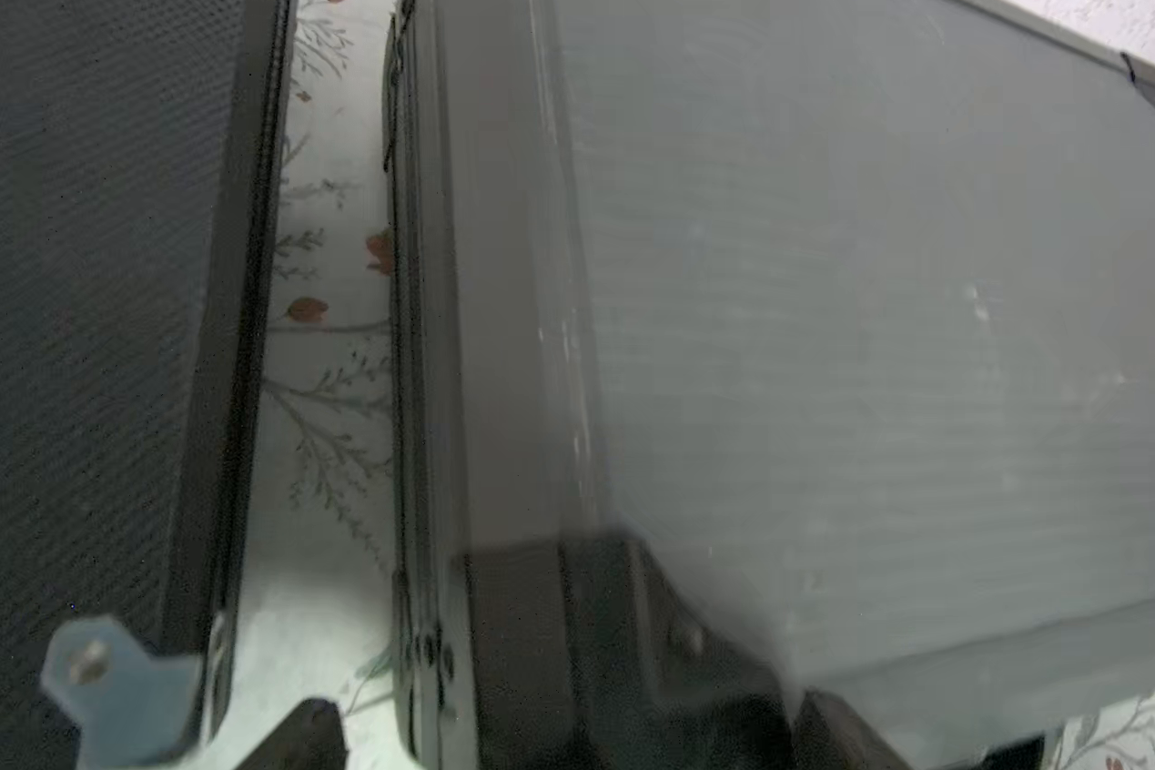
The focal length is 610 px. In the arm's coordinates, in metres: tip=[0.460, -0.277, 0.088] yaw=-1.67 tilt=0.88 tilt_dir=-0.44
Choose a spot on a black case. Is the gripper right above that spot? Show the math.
Black case: pixel (20, 13)
Spot straight below the gripper: (582, 726)
Error right in the picture ≈ -0.106 m
Error up in the picture ≈ 0.117 m
Picture right, in the arm's axes = (cos(yaw), sin(yaw)) = (cos(-1.67), sin(-1.67)) = (-0.099, -0.995)
Picture up, in the arm's axes = (-sin(yaw), cos(yaw)) = (0.995, -0.099)
Move = error right × picture right + error up × picture up = -0.106 × (-0.099, -0.995) + 0.117 × (0.995, -0.099) = (0.127, 0.094) m
Goal = tip + move = (0.460, -0.277) + (0.127, 0.094) = (0.587, -0.183) m
Distance to move = √(0.127² + 0.094²) = 0.158 m
Lined up (within 0.02 m)? 0.158 ≥ 0.02, so no
